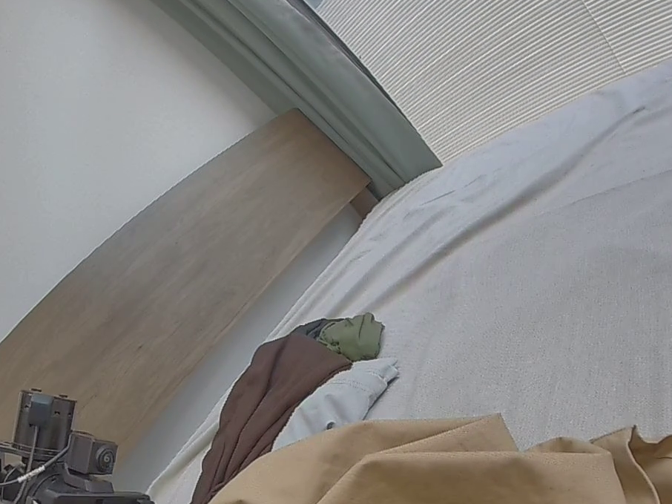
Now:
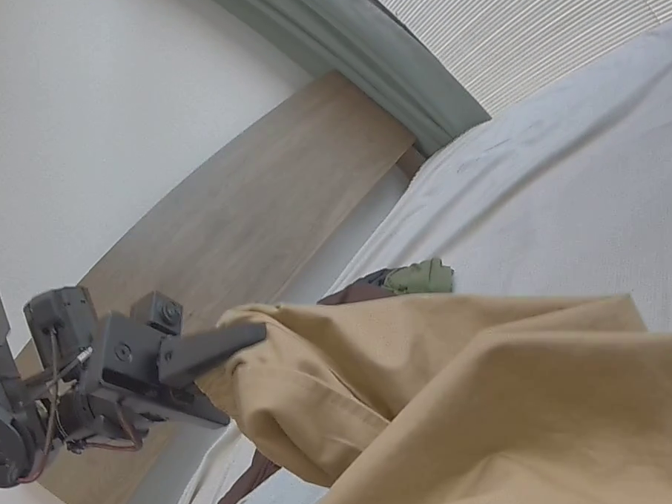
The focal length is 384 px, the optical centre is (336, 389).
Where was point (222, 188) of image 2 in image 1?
[177, 223]
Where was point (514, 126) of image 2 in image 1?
[459, 178]
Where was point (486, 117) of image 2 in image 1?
[437, 164]
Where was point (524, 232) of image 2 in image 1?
[448, 296]
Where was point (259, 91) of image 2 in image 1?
[222, 125]
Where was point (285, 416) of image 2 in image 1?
moved
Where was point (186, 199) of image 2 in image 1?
[142, 232]
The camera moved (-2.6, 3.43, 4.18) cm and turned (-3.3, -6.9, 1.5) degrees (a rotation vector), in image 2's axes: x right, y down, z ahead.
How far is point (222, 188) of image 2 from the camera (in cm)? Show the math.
Match in image 1: (177, 223)
Lens distortion: too large to triangulate
Depth by eye ≈ 91.2 cm
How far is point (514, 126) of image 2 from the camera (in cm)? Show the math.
Match in image 1: (459, 178)
Lens distortion: too large to triangulate
Depth by eye ≈ 75.2 cm
